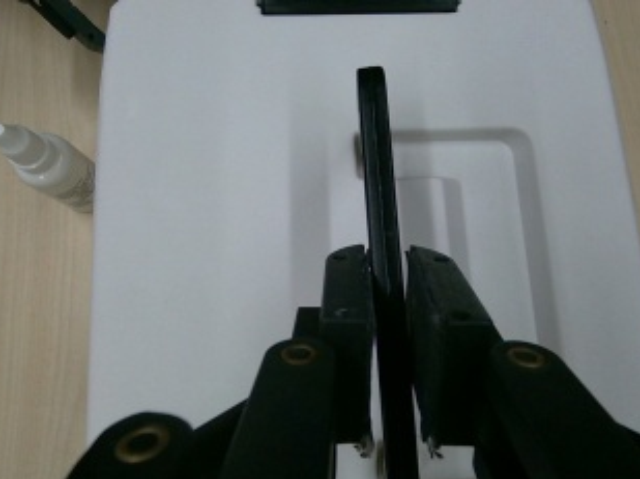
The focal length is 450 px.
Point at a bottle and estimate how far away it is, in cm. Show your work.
Position in the image: (52, 166)
Endpoints: (31, 186), (56, 138)
Span in the image = √((56 − 31)² + (186 − 138)²) = 54 px
Actual span ≈ 2.8 cm
Distance = focal length × actual span ÷ span in the image = 450 × 2.8 ÷ 54 = 23.3 cm
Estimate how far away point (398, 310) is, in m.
0.090
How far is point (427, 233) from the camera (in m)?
0.135
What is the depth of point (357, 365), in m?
0.074
